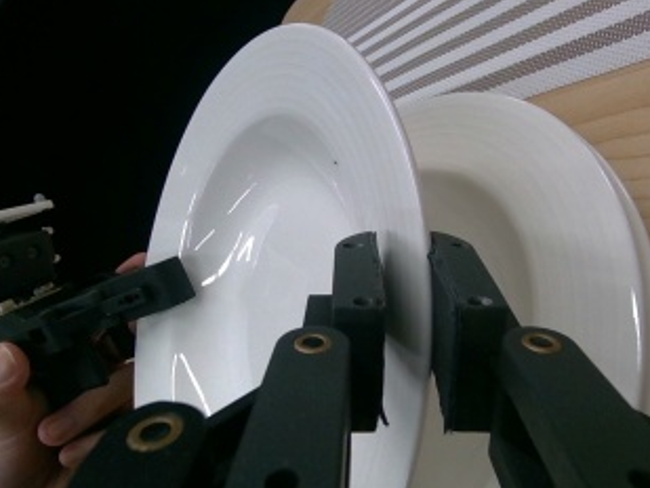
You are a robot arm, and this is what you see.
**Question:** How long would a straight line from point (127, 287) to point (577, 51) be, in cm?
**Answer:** 24.2

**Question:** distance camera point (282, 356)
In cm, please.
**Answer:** 6.6

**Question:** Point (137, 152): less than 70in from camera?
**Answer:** yep

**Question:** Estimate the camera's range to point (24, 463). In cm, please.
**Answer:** 27.9

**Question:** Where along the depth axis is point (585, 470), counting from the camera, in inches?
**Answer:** 1.8

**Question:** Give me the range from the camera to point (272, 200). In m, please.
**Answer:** 0.214

